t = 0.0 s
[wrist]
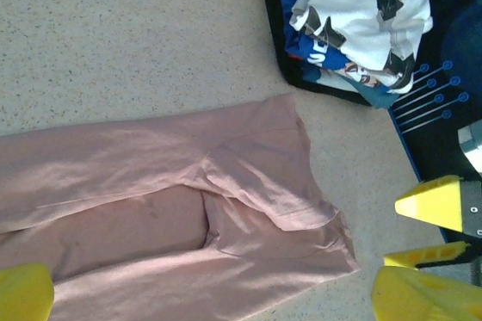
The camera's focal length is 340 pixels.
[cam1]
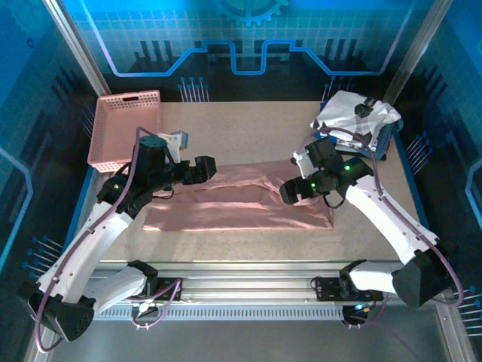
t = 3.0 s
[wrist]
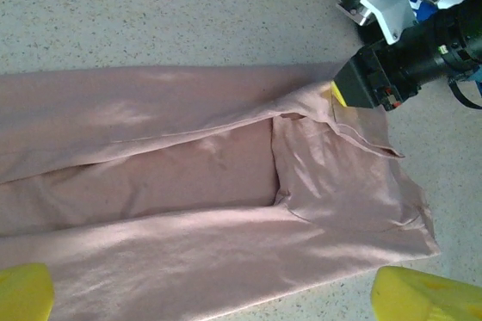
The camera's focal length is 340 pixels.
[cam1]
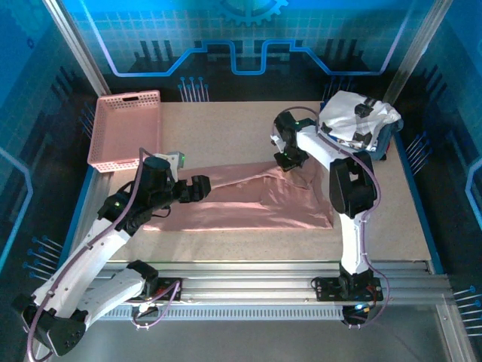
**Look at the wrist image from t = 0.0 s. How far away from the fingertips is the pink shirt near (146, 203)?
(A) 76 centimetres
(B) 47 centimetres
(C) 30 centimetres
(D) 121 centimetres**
(C)

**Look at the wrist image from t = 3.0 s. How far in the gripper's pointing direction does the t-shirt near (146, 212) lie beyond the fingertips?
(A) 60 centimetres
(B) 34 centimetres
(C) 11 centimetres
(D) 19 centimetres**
(D)

